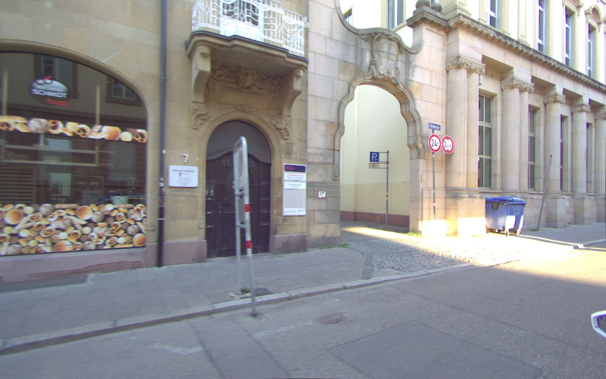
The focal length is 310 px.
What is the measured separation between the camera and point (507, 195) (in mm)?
11321

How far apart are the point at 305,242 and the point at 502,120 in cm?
1036

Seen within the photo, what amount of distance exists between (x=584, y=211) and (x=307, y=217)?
1648 centimetres

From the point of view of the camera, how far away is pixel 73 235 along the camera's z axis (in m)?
5.45

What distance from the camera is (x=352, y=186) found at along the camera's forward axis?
15250 mm

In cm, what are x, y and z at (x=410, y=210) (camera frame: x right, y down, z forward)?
(363, 61, 1068)

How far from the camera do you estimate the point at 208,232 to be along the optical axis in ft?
22.2

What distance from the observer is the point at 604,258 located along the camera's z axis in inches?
302

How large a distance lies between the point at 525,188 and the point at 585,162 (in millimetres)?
6635

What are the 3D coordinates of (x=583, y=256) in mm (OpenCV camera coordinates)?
(7226, 1611, 8088)

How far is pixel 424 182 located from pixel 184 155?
308 inches

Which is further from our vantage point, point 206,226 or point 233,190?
point 206,226

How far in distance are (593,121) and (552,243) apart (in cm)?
1304

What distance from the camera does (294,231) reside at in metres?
7.50

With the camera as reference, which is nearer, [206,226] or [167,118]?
[167,118]

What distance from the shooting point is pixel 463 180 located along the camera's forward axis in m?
11.0

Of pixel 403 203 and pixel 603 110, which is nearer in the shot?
pixel 403 203

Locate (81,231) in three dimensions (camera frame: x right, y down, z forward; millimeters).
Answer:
(-4008, 686, 5577)

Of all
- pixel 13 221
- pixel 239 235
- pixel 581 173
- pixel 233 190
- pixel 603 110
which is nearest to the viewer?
pixel 239 235

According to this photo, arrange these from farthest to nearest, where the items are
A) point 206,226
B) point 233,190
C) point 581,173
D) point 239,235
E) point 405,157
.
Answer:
point 581,173 → point 405,157 → point 206,226 → point 233,190 → point 239,235

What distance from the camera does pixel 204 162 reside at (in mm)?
6809

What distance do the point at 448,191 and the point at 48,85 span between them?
11027 mm

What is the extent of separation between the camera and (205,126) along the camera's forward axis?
21.2ft
